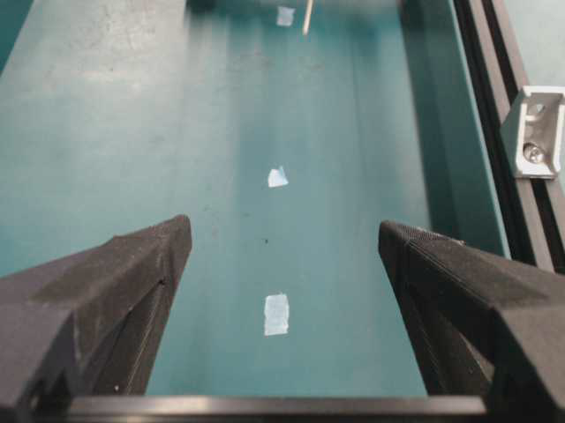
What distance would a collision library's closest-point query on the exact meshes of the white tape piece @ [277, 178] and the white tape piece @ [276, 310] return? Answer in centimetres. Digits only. 5.7
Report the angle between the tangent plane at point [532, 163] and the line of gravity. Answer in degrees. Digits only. 88
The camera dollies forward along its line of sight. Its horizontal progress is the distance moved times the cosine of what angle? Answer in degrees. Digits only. 57
